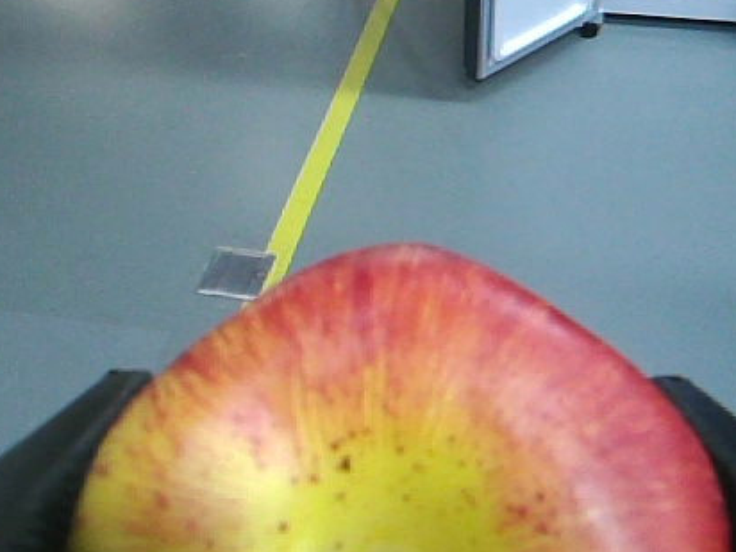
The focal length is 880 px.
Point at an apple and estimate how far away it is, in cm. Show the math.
Pixel: (401, 472)
Edge pixels: (95, 459), (708, 459)
Span in the image = 708 − 95 = 613 px
Actual span ≈ 6.4 cm
Depth = focal length × actual span / span in the image = 880 × 6.4 / 613 = 9.2 cm
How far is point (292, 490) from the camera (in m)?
0.087
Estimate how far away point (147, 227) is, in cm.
170.8
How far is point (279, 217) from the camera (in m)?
1.707
